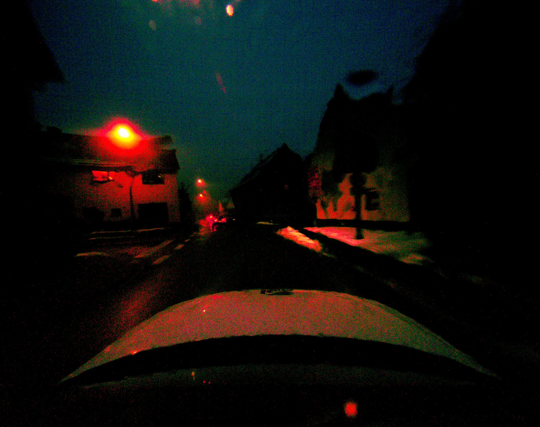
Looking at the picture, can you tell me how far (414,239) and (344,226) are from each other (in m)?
6.65

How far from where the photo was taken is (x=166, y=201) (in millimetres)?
20279

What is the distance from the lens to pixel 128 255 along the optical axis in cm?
820

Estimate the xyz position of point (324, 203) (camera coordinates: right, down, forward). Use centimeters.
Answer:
(418, -71, 1669)

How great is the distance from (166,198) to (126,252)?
1265 cm

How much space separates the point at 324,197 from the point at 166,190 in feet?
50.3

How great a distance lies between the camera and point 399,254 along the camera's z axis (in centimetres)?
634

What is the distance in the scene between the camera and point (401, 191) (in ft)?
35.9

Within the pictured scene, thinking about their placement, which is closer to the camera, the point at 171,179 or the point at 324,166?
the point at 324,166

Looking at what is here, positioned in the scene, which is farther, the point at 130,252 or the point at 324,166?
the point at 324,166

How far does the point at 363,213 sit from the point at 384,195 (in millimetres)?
1860

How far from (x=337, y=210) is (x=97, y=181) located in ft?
67.7

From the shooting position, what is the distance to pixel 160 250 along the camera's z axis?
30.6 feet

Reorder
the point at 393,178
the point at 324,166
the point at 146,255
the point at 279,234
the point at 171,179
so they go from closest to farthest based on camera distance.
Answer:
the point at 146,255 < the point at 393,178 < the point at 279,234 < the point at 324,166 < the point at 171,179

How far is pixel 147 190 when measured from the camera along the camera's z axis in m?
19.5

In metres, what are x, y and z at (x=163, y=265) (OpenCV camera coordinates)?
(-3.40, 1.64, 6.24)

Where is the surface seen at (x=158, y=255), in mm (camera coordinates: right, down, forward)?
(-4544, 1683, 7968)

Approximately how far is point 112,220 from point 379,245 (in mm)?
21257

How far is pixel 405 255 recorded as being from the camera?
6125 mm

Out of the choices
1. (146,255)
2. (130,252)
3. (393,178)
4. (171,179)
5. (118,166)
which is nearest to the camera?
(146,255)

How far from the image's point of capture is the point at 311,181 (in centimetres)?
1607

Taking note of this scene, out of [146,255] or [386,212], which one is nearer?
[146,255]

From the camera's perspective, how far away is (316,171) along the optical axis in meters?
15.2
